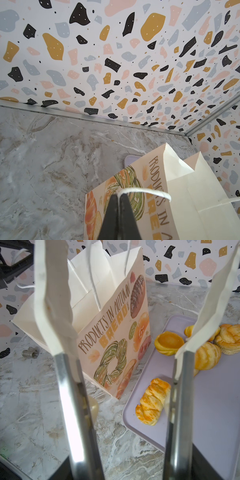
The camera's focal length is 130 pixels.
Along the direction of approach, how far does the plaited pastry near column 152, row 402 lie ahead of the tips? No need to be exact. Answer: Something like 18 cm.
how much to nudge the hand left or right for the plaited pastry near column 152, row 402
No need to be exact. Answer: Roughly 5 cm right.
